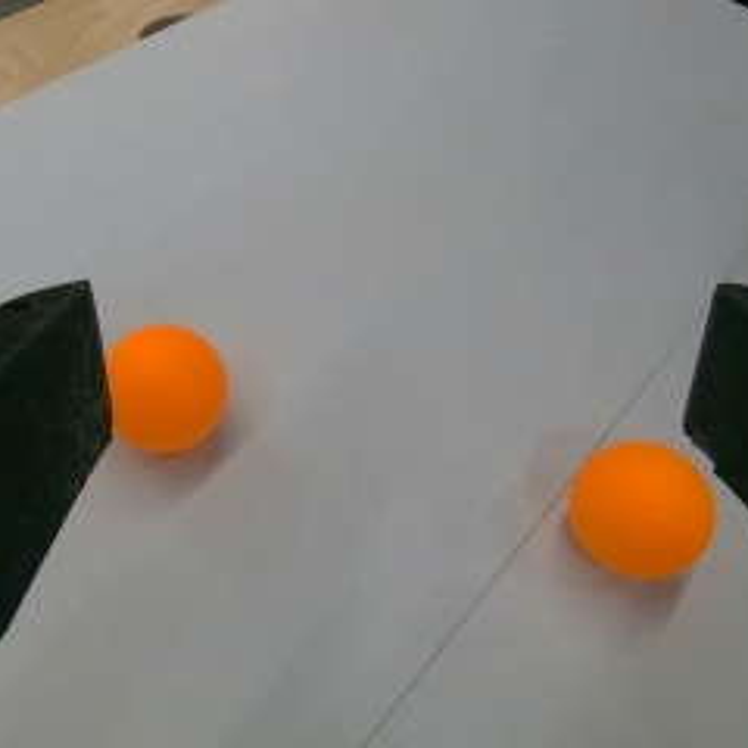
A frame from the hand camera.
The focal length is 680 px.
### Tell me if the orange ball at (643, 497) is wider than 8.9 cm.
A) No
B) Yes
A

